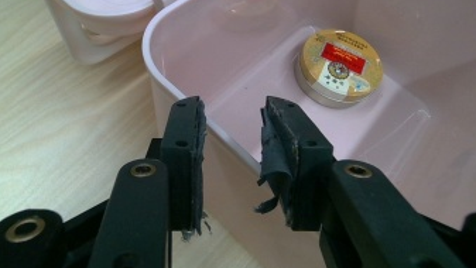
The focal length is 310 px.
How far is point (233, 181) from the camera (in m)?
0.112
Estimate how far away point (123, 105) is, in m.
0.248
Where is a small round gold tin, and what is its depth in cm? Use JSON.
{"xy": [338, 65], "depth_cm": 25.6}
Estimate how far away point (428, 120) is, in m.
0.268
